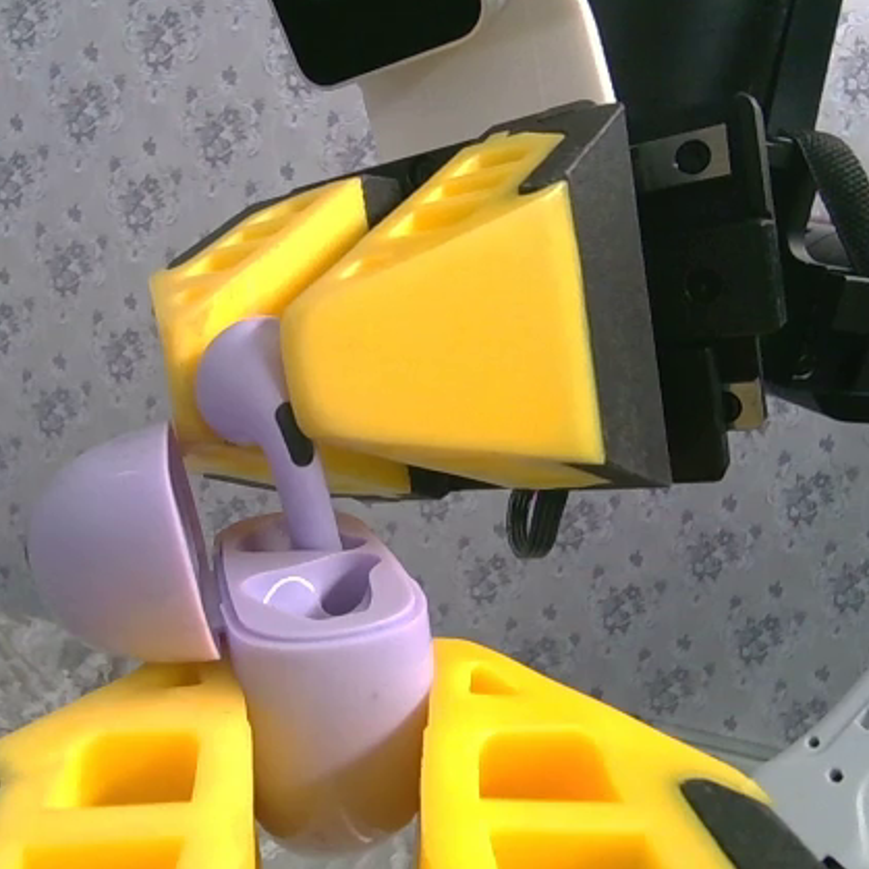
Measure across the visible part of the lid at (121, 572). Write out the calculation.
Actual size ≈ 2.1 cm
Edge pixels: (91, 450), (143, 659)
Size in the image = √((143 − 91)² + (659 − 450)²) = 215 px
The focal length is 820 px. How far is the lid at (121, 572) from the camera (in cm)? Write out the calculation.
Distance = focal length × actual size ÷ size in the image = 820 × 2.1 ÷ 215 = 8.0 cm
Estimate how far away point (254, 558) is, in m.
0.090
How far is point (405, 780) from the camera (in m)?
0.077
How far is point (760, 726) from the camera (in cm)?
69.9
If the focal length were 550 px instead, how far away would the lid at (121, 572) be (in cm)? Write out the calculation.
Distance = focal length × actual size ÷ size in the image = 550 × 2.1 ÷ 215 = 5.4 cm
